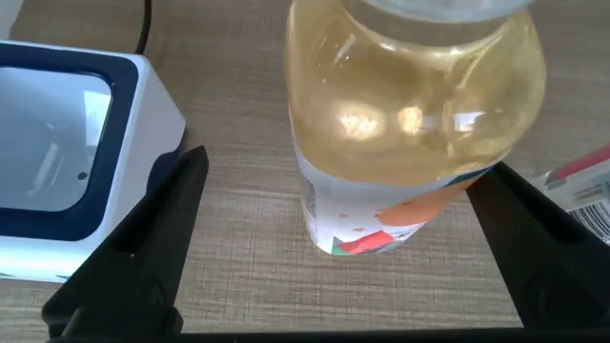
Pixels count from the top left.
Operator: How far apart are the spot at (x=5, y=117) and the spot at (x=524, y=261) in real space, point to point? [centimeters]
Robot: I get 21.0 cm.
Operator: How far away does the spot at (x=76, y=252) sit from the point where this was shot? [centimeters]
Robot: It's about 12.2 cm away.
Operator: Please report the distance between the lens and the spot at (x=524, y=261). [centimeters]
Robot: It's about 8.1 cm away.
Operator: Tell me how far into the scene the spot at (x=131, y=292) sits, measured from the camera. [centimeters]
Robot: Its depth is about 6.3 cm.
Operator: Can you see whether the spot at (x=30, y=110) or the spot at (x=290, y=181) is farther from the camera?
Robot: It's the spot at (x=290, y=181).
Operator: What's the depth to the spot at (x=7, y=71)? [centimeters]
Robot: I'd estimate 14.6 cm.
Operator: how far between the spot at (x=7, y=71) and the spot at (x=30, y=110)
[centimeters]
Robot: About 2.3 cm, straight-line.
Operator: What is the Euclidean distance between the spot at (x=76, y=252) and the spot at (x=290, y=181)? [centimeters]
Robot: Best guess: 12.0 cm.
